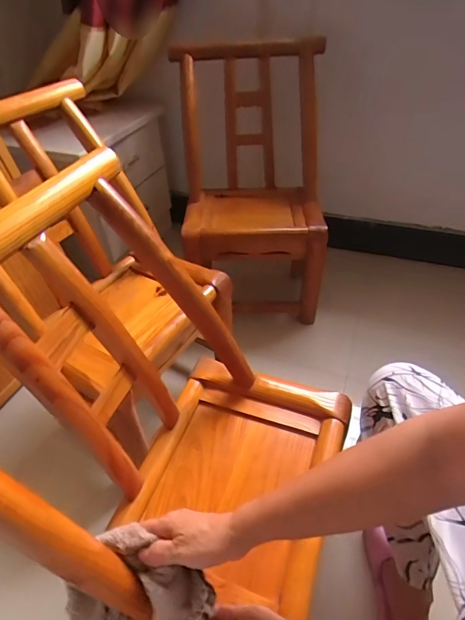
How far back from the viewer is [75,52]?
3.197 feet

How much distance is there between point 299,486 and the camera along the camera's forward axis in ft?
1.223

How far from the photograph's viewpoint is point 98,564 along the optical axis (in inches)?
14.49

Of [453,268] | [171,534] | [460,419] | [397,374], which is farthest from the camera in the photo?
[453,268]

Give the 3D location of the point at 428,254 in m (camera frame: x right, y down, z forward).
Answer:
(0.666, -0.190, 1.323)

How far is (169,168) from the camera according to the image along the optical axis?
4.557 ft

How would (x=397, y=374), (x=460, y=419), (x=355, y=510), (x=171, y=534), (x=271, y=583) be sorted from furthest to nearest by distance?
1. (x=397, y=374)
2. (x=271, y=583)
3. (x=171, y=534)
4. (x=355, y=510)
5. (x=460, y=419)

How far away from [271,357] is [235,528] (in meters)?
0.732

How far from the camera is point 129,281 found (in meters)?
0.838

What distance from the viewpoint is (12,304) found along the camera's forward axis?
0.654m

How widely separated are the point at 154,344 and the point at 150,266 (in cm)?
25.1

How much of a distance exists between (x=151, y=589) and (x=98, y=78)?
4.061ft

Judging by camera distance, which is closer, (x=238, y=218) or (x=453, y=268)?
(x=238, y=218)

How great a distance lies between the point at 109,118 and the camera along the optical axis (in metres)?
1.268

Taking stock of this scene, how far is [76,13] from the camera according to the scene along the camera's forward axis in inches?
37.46

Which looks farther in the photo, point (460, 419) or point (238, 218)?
point (238, 218)

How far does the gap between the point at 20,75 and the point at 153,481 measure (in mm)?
1186

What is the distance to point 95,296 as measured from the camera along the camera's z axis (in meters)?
0.444

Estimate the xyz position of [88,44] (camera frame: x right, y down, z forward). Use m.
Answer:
(-0.353, -0.652, 0.958)

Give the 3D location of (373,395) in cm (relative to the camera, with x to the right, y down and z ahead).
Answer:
(21.6, 13.1, 59.8)

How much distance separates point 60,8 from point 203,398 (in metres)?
1.112

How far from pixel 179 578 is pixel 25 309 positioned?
0.492 m

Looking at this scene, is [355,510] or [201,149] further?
[201,149]
